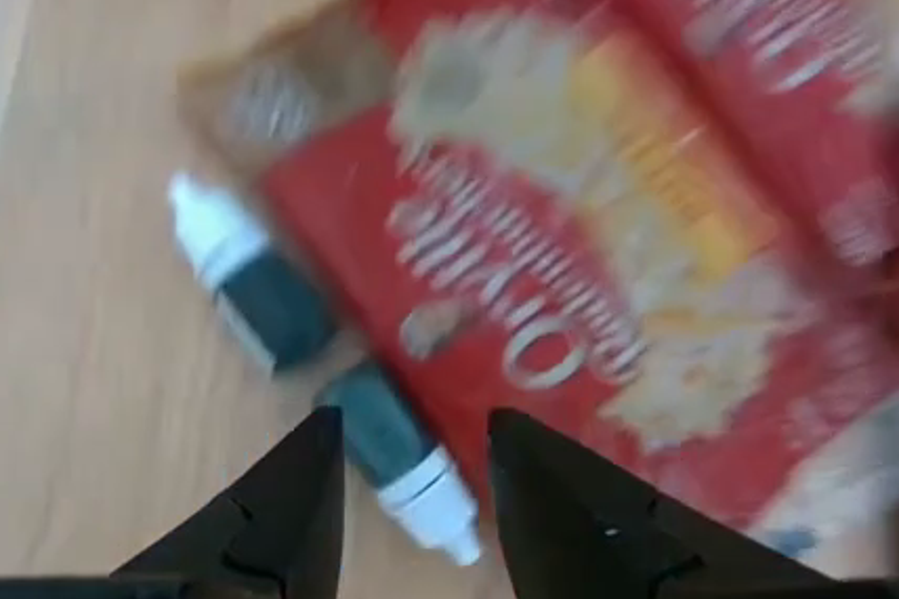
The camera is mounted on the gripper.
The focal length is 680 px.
(1) Do I correct left or right to get aligned with the small bottle at column 267, row 297?
Solution: Left
(2) how much further does the gripper need to advance to be level with the small bottle at column 267, row 297
Solution: 4.2 cm
